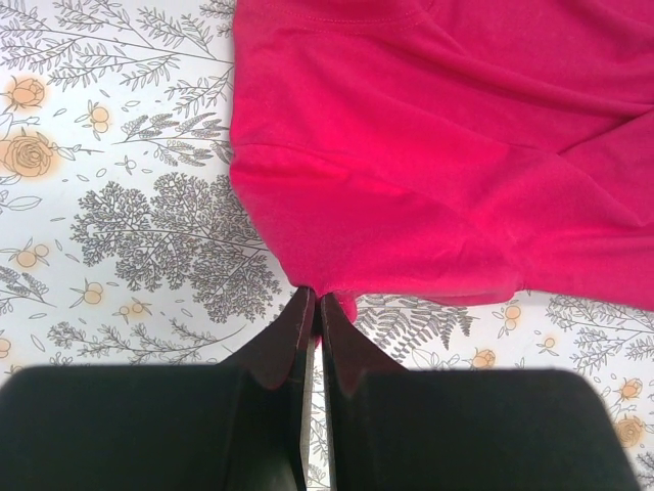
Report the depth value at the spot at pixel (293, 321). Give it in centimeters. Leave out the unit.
10.7
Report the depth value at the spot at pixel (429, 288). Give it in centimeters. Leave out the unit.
26.1
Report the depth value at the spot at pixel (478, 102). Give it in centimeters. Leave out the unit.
28.9
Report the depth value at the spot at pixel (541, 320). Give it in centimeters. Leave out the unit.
31.7
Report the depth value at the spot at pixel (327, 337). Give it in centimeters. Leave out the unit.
9.7
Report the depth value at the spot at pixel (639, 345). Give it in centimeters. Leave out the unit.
33.2
